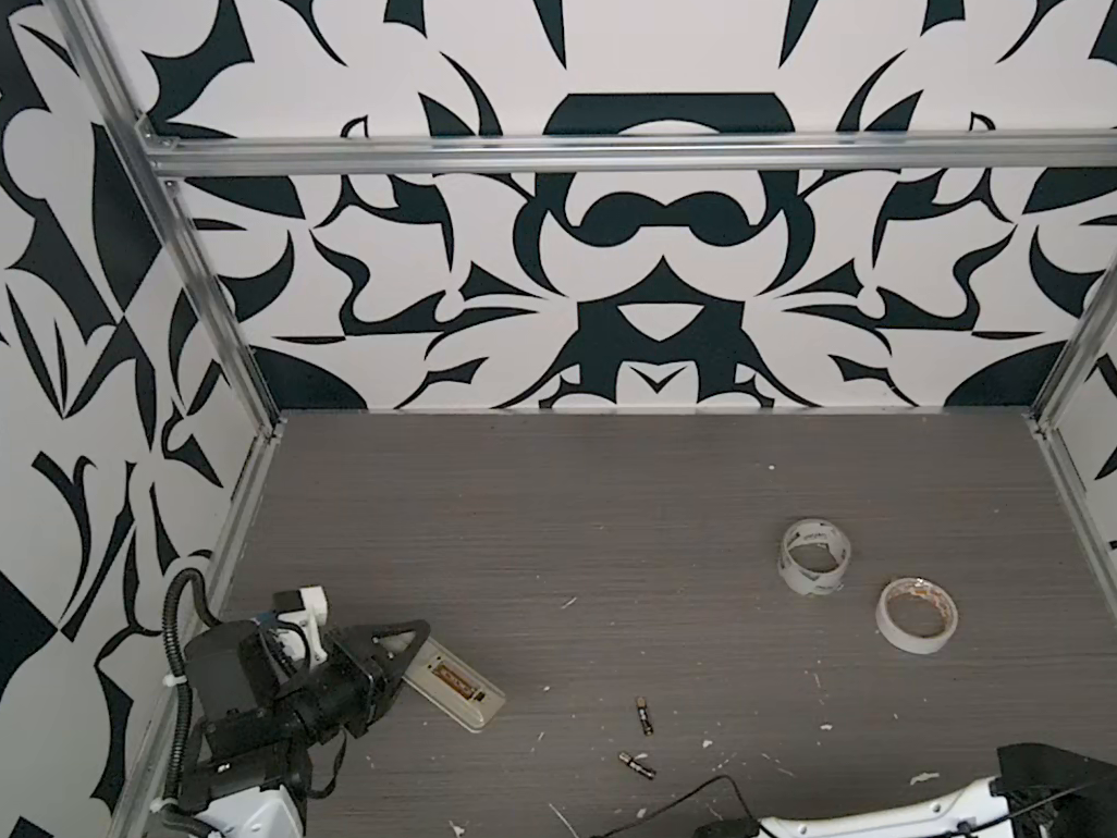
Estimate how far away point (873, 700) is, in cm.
95.0
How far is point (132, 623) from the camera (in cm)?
95.7
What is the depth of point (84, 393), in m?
0.865
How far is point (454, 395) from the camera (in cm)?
124.7
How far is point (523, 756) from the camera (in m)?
0.904
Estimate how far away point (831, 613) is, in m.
1.016
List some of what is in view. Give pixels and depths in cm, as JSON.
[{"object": "large clear printed tape roll", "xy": [814, 555], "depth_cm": 107.0}]
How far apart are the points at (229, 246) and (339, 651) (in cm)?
61.6
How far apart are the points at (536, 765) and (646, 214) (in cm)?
66.7
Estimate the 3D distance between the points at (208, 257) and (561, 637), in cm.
66.3
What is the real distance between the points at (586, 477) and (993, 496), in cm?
58.0
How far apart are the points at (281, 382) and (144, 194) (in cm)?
32.5
